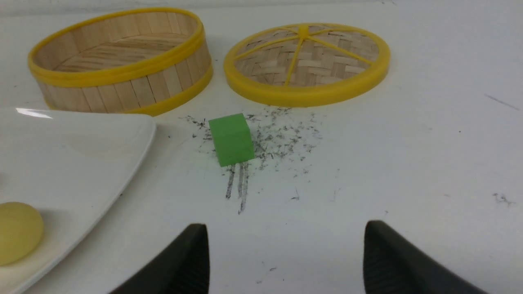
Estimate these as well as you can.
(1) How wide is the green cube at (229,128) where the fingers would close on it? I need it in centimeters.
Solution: 3.4 centimeters
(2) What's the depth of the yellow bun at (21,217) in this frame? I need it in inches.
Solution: 10.9 inches
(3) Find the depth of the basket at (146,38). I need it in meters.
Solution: 0.580 meters
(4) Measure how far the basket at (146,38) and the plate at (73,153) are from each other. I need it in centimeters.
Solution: 26.3 centimeters
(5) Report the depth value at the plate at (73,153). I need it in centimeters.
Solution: 38.9 centimeters
